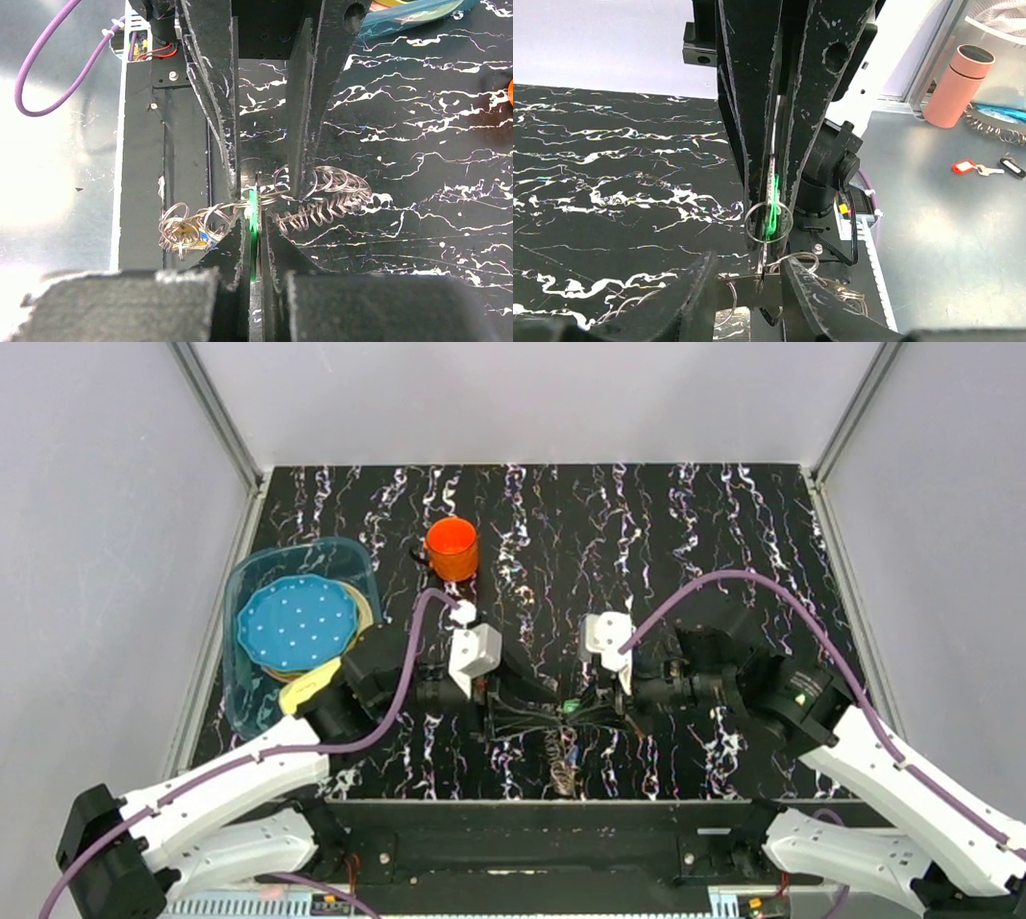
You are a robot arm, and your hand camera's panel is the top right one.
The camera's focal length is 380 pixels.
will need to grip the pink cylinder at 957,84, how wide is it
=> roughly 0.064 metres
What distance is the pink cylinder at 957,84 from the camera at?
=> roughly 0.651 metres
